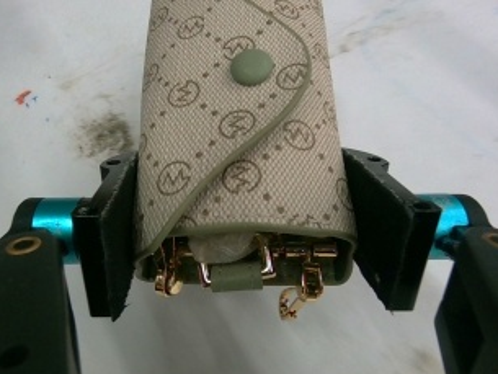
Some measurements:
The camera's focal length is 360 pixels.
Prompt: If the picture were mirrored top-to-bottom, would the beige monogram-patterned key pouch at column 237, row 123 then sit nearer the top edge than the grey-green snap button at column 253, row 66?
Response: Yes

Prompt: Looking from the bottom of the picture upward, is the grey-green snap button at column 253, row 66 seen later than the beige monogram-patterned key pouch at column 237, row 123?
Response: Yes

